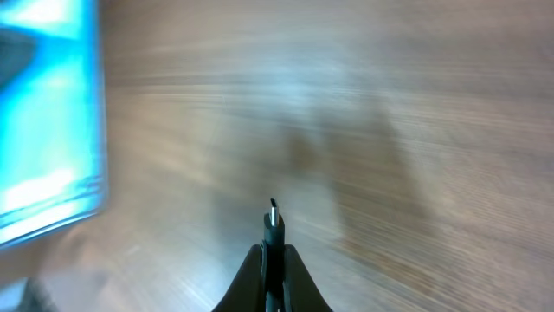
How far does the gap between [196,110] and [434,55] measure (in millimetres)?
308

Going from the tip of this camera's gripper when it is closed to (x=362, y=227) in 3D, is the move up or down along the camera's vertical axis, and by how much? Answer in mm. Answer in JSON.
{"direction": "down", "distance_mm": 31}

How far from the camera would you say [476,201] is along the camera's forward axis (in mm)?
209

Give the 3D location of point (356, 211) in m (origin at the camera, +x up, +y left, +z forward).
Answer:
(-0.052, -0.076, 0.260)

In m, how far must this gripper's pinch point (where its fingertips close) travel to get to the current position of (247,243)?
0.246

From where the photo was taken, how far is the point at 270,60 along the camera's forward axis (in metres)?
0.345

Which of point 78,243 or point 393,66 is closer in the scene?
point 393,66

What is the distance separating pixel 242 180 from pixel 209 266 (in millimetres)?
121

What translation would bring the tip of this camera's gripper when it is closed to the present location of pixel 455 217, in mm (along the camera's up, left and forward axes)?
(-14, -140, 120)

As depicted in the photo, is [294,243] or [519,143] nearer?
[519,143]

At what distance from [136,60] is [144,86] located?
0.075 m

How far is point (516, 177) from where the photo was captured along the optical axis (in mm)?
197

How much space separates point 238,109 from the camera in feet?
1.198

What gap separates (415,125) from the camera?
0.787ft

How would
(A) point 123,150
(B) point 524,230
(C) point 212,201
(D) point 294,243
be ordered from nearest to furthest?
1. (B) point 524,230
2. (D) point 294,243
3. (C) point 212,201
4. (A) point 123,150

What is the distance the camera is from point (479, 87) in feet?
0.712

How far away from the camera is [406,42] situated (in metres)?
0.253

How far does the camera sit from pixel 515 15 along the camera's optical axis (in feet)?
0.689

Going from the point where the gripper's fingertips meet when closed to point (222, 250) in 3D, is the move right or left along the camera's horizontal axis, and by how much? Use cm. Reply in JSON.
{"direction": "left", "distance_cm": 6.5}

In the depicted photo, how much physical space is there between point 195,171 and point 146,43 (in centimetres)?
29.7

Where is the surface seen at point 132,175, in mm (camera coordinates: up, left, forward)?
(-37, 251, 497)

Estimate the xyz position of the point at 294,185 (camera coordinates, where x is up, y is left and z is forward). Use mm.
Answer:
(-32, -22, 301)

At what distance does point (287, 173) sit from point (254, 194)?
52 mm

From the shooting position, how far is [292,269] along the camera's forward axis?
0.073 m

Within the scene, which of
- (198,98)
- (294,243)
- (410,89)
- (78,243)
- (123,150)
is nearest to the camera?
(410,89)

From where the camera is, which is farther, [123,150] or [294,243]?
[123,150]

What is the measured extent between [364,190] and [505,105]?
0.123 m
